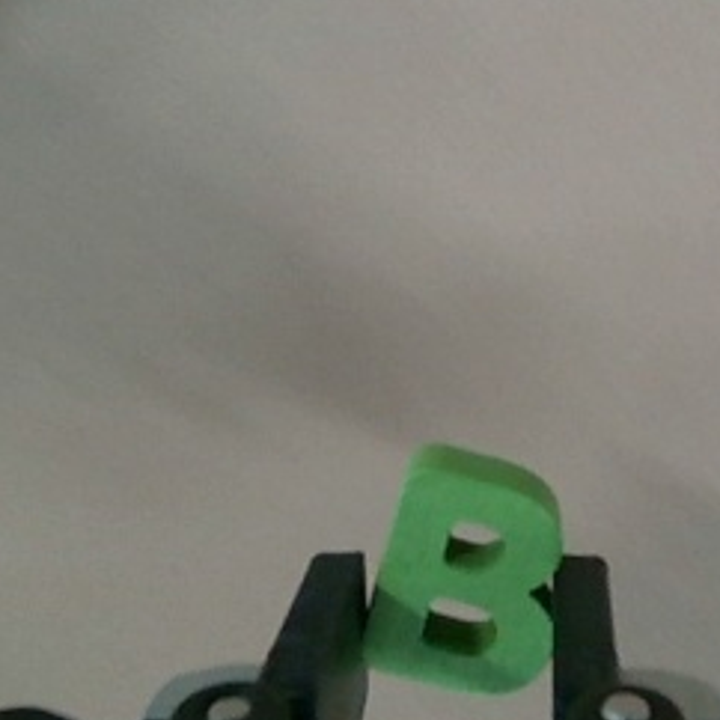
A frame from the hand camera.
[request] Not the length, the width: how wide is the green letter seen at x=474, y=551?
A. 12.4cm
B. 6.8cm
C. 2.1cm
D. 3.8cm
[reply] C
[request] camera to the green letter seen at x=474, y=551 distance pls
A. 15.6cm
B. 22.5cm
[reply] A
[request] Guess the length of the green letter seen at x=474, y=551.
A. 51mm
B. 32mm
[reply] B
